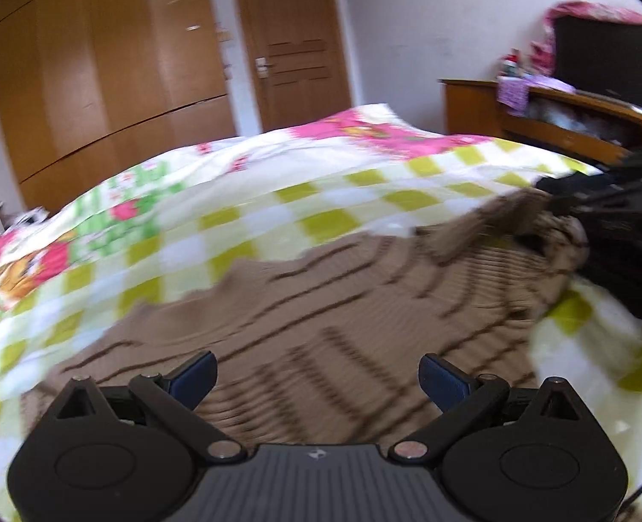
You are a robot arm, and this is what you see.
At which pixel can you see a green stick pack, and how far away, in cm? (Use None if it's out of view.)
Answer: None
